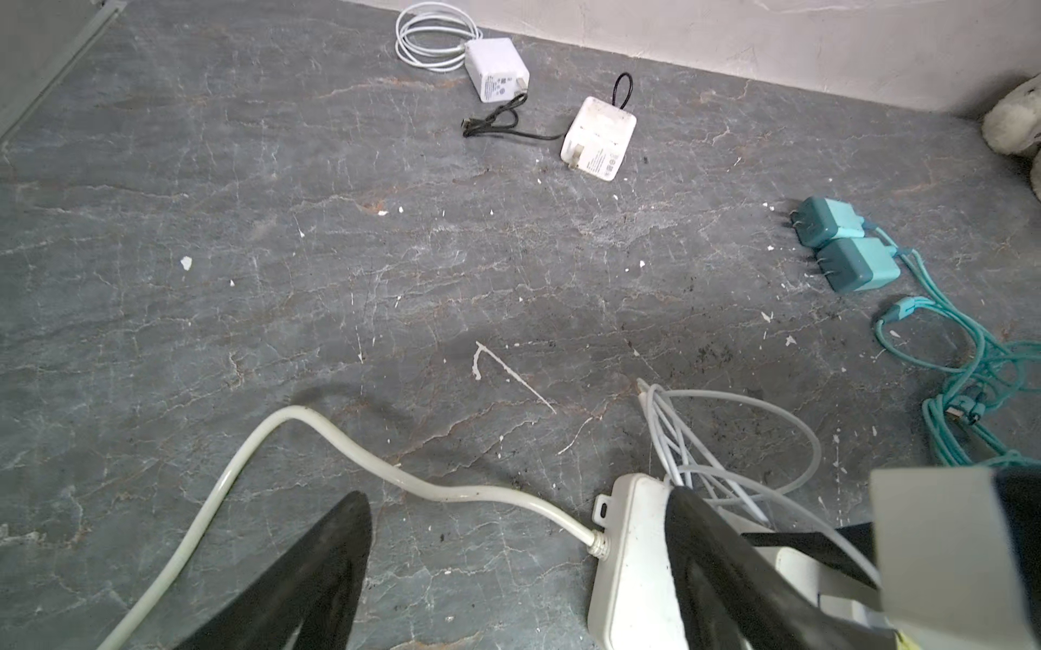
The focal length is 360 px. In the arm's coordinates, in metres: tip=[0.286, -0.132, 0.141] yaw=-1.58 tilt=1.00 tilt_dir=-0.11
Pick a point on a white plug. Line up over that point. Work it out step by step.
White plug: at (500, 77)
Spot straight below the gripper: (481, 527)
Error right in the image ~ 0.000 m
Error up in the image ~ 0.352 m
Image right, in the arm's axes = (cos(yaw), sin(yaw)) = (cos(-1.58), sin(-1.58)) = (-0.009, -1.000)
Image up, in the arm's axes = (-sin(yaw), cos(yaw)) = (1.000, -0.009)
Move = error right * image right + error up * image up = 0.000 * (-0.009, -1.000) + 0.352 * (1.000, -0.009) = (0.352, -0.003) m
Goal = tip + move = (0.286, -0.132) + (0.352, -0.003) = (0.638, -0.135) m
Distance to move = sqrt(0.352**2 + (-0.003)**2) = 0.352 m
Already lined up (within 0.02 m)? 0.352 >= 0.02, so no
